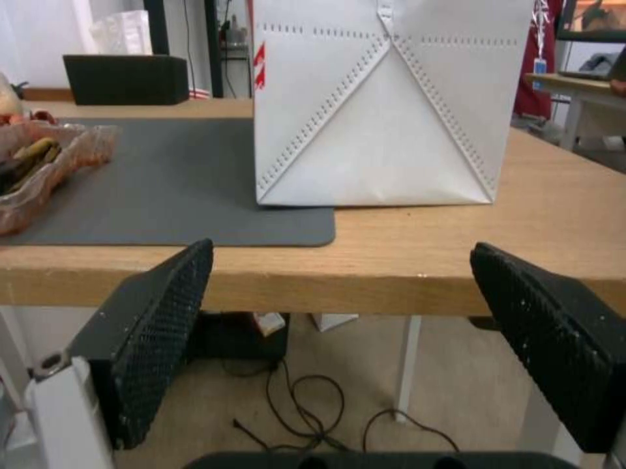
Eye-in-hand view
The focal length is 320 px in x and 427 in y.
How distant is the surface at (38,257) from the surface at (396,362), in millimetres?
1195 millimetres
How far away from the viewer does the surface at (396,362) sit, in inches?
47.9 inches
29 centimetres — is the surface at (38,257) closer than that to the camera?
Yes
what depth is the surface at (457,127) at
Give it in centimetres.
24.1 centimetres
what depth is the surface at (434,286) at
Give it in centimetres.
16.2 centimetres
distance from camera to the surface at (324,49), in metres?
0.215 metres
